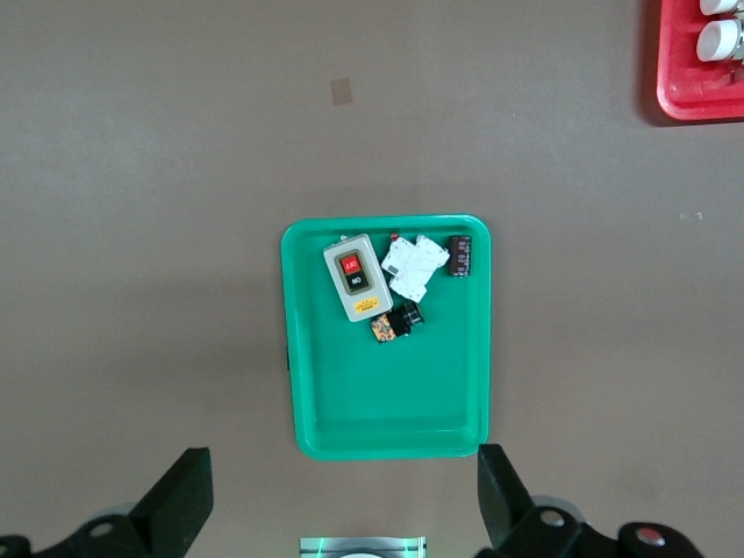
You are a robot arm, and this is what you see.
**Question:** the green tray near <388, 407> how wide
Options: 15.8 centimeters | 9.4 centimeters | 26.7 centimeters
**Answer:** 26.7 centimeters

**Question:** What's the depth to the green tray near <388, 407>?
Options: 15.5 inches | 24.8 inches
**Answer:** 24.8 inches

